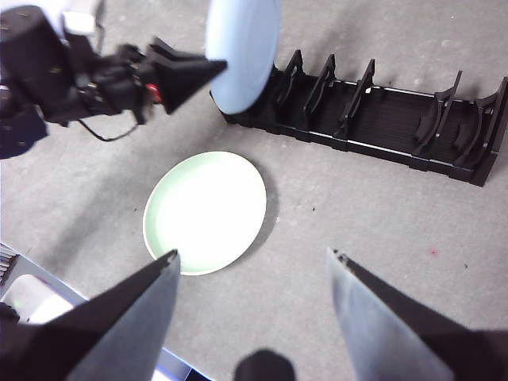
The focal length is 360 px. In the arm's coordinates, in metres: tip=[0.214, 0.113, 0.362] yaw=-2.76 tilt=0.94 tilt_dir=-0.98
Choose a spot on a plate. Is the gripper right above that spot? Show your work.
Plate: pixel (205, 209)
Spot straight below the gripper: (339, 365)
Offset right in the picture: about -0.184 m
Offset up in the picture: about 0.220 m
Picture right, in the arm's axes = (cos(yaw), sin(yaw)) = (cos(-2.76), sin(-2.76)) = (-0.928, -0.372)
Picture up, in the arm's axes = (-sin(yaw), cos(yaw)) = (0.372, -0.928)
Move = offset right * picture right + offset up * picture up = -0.184 * (-0.928, -0.372) + 0.220 * (0.372, -0.928) = (0.253, -0.136) m
Goal = tip + move = (0.214, 0.113) + (0.253, -0.136) = (0.467, -0.023) m
Distance to move = sqrt(0.253^2 + (-0.136)^2) = 0.287 m
Lined up (within 0.02 m)? 0.287 >= 0.02, so no
